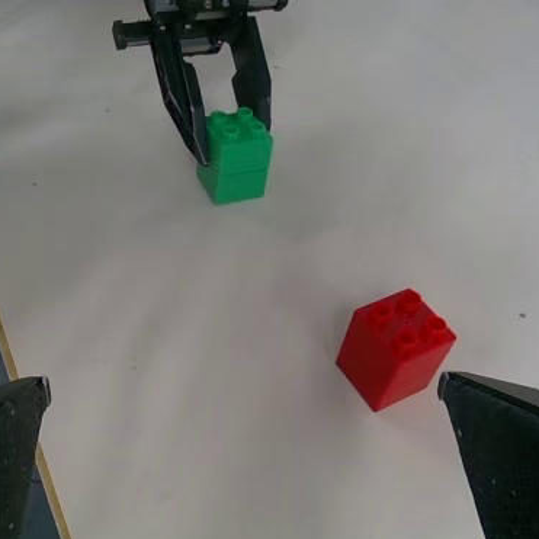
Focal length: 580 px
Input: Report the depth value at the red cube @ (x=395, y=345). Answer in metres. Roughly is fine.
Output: 0.22 m
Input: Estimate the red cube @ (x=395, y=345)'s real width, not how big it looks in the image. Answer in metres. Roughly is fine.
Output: 0.05 m
